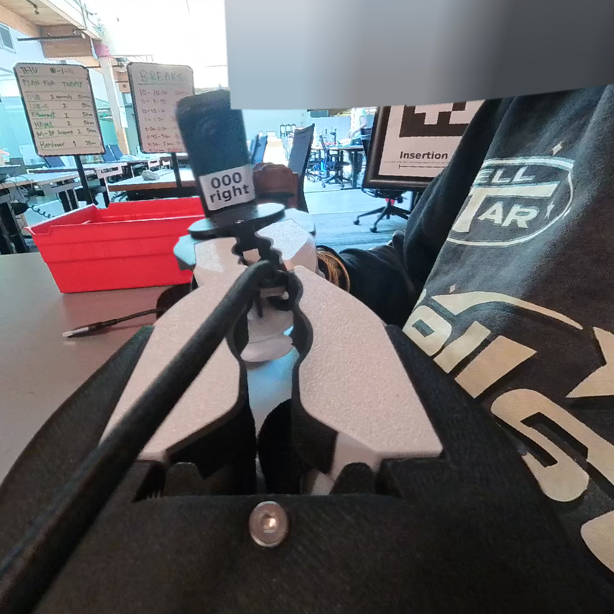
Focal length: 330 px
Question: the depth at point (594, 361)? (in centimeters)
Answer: about 17.7 cm

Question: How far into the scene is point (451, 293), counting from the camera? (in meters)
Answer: about 0.287 m

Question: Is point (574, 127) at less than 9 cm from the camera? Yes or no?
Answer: no

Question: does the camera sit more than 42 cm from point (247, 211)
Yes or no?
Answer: no

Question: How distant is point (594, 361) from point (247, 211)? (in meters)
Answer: about 0.223 m

